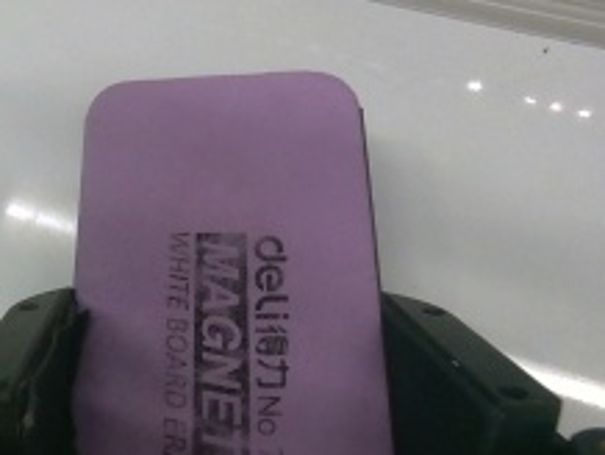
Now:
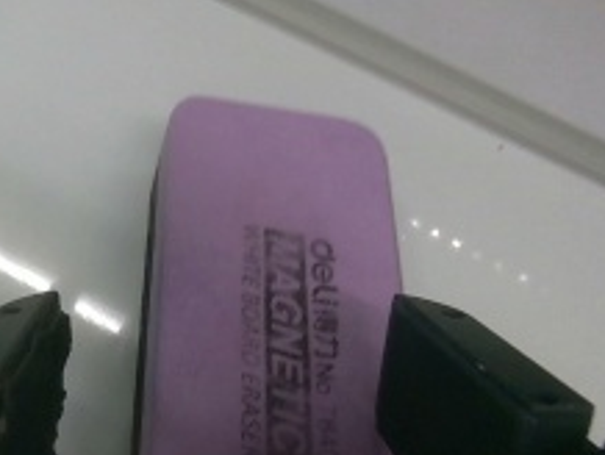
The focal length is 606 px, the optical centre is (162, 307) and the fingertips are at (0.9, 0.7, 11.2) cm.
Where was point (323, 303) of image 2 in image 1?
[269, 318]
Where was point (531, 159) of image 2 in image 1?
[584, 57]
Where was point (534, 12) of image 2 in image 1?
out of view
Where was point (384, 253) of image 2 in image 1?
[354, 240]
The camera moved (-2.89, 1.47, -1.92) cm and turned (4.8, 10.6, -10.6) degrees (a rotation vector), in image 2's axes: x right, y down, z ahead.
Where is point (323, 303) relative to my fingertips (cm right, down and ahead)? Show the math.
In image 1: (269, 318)
Lens distortion: small
With the camera's turn undone = (269, 318) rotated by (-4.8, -10.6, 10.6) degrees = (148, 377)
Shift in x = 148 - 323 = -175 px
Pixels from centre = 148 - 162 = -14 px
Depth = (focal length * move right - pixels from centre * move ahead) / shift = (606 * (-2.89) - (-14) * (-1.92)) / (-175) = (-1751.34 - 26.88) / (-175) = -1778.22 / (-175) = 10.2 cm
Right of the camera = (x - centre x) * depth / focal length = (323 - 162) * 10.2 / 606 = 2.7 cm
Down from the camera = (y - centre y) * depth / focal length = (303 - 307) * 10.2 / 606 = -0.1 cm
Offset = (right, down, depth) - fingertips = (2.7, -0.1, 10.2) - (0.9, 0.7, 11.2) = (1.8, -0.8, -1.0) cm
If I closed now, would that point be between the fingertips? maybe
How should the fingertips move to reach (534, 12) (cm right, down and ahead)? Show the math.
In image 1: out of view, so can't triangulate
Depth by eye ≈ 22.7 cm
Right of the camera ≈ 14.1 cm
Down from the camera ≈ -11.2 cm
Offset = (right, down, depth) - fingertips = (14.1, -11.2, 22.7) - (0.9, 0.7, 11.2) = (13.2, -11.9, 11.5) cm
If I closed now, would that point be between the fingertips? no
